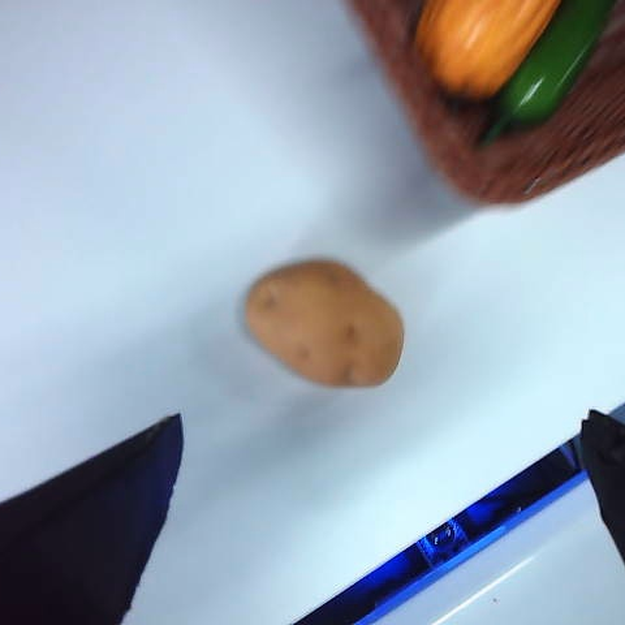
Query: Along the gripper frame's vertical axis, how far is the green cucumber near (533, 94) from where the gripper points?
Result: The gripper should go 0.070 metres up.
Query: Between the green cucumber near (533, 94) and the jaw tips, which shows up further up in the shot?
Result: In the shot, the green cucumber near (533, 94) appears further up.
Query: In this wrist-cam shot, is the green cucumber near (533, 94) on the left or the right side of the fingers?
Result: The green cucumber near (533, 94)? right.
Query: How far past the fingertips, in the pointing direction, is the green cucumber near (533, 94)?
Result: Approx. 0.233 metres.
